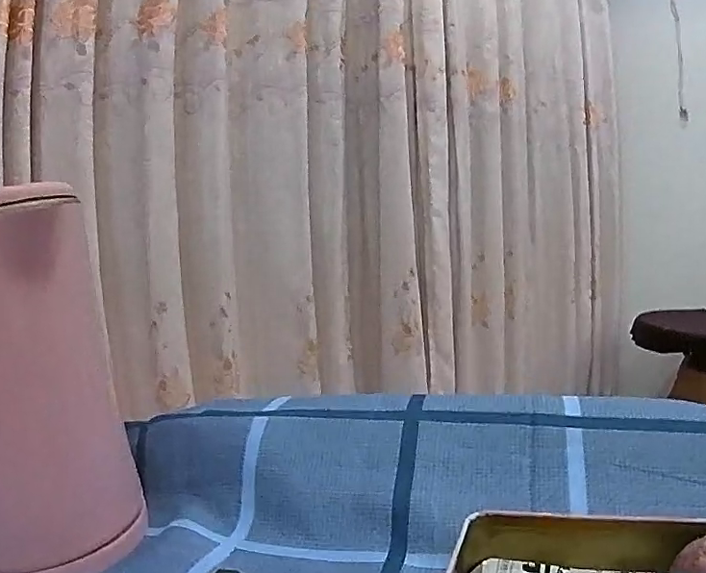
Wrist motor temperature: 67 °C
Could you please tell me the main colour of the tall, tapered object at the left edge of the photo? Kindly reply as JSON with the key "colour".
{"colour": "pink"}

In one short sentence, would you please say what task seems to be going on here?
The task isn't clear from this photo, but it may involve handling the metallic-edged object at the bottom right.

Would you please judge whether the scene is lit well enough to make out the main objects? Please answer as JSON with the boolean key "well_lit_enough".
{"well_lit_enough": true}

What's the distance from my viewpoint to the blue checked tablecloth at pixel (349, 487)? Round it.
0.3 meters

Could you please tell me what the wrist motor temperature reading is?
67 °C

